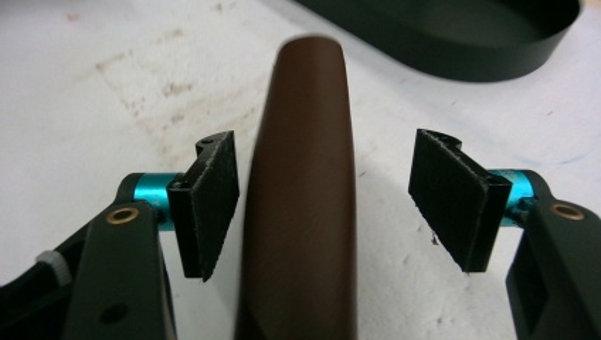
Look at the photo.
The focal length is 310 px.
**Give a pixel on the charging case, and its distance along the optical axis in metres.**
no charging case in view

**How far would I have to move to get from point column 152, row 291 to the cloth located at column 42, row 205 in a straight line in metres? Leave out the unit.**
not in view

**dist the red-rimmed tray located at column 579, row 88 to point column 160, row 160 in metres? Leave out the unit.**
can't see any red-rimmed tray

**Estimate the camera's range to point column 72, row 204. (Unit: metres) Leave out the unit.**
0.171

